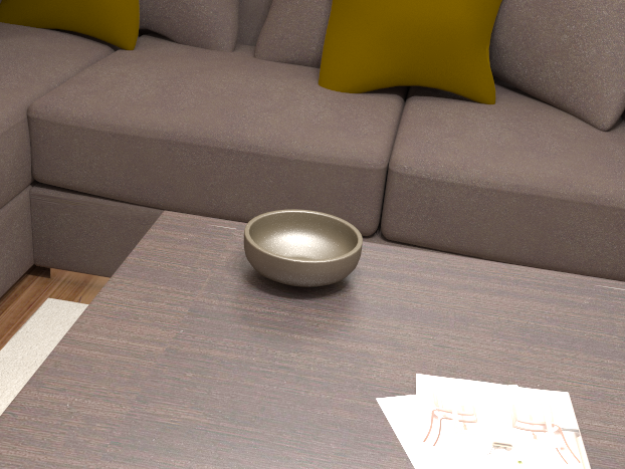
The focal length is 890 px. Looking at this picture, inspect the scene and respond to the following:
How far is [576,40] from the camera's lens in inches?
103

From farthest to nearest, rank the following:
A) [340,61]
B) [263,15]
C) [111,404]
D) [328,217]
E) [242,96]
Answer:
1. [263,15]
2. [340,61]
3. [242,96]
4. [328,217]
5. [111,404]

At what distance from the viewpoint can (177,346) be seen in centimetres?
142

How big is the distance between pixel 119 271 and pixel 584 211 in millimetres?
1239

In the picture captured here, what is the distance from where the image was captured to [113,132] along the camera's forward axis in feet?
7.89

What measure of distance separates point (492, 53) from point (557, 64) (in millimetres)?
275

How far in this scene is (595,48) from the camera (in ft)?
8.50

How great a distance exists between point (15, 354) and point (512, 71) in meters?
1.71

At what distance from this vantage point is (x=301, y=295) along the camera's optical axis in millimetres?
1601

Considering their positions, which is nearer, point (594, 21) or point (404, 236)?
point (404, 236)

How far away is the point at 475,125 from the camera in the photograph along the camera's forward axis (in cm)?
256

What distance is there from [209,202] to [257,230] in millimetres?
771

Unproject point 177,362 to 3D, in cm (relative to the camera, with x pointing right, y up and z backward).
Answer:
(-21, -20, -138)

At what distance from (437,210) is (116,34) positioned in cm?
133

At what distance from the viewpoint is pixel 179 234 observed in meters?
1.78

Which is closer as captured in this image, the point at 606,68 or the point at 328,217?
the point at 328,217

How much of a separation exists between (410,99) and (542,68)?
0.41m

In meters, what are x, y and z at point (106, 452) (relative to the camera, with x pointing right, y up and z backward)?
(-0.28, -0.29, -1.18)

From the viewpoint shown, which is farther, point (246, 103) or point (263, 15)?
point (263, 15)

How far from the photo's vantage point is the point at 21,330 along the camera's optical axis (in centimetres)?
241

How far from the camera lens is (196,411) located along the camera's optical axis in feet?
4.18

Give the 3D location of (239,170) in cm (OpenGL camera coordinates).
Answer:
(-19, 17, -239)

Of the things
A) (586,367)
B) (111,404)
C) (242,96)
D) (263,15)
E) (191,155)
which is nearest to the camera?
(111,404)
